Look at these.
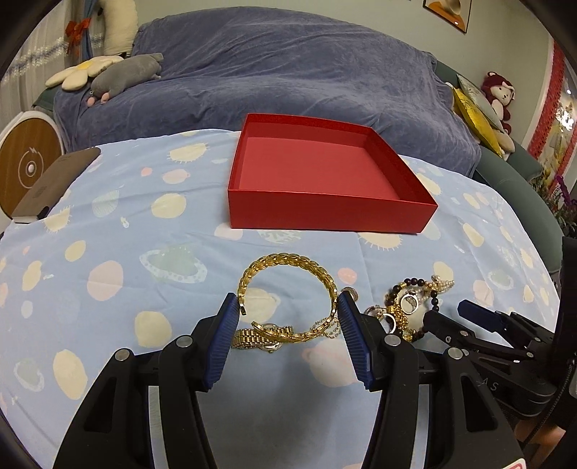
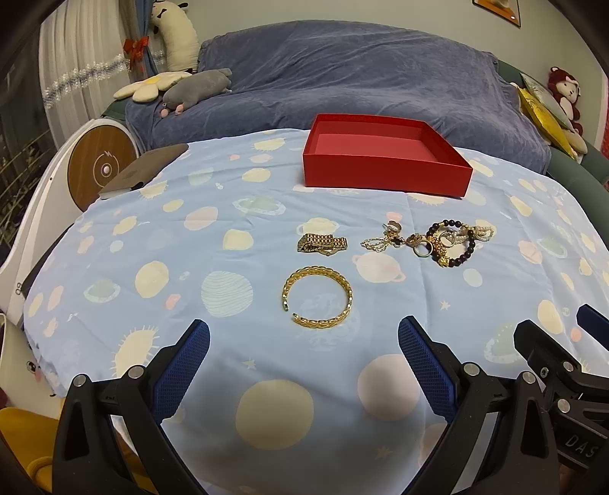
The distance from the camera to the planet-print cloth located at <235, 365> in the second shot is 6.1 inches.
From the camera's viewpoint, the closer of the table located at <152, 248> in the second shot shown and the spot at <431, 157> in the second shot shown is the table located at <152, 248> in the second shot shown.
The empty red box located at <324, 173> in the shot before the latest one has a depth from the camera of 12.7 inches.
